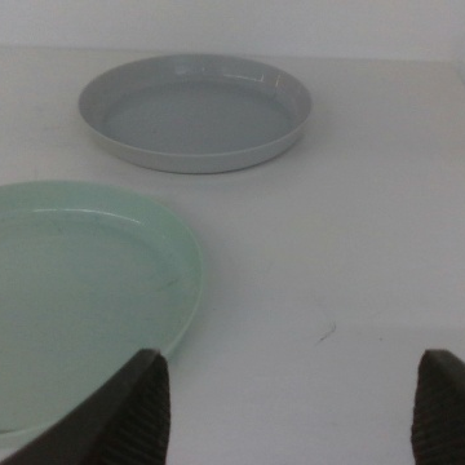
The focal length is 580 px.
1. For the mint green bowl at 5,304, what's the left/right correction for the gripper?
Left: 14.2 centimeters
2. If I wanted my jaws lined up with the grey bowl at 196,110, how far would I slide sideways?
Left: 6.6 centimeters
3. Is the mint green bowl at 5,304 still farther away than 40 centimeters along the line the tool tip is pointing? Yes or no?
No
